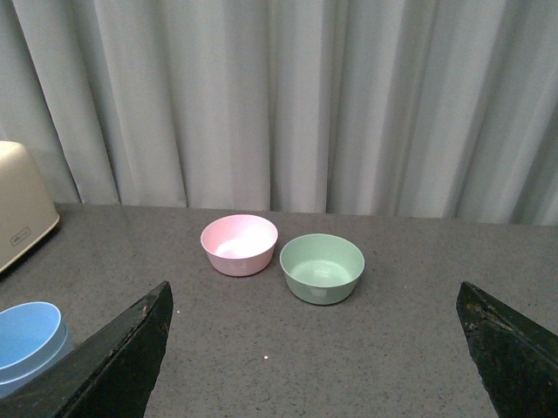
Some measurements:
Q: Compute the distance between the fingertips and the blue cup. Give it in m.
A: roughly 0.32 meters
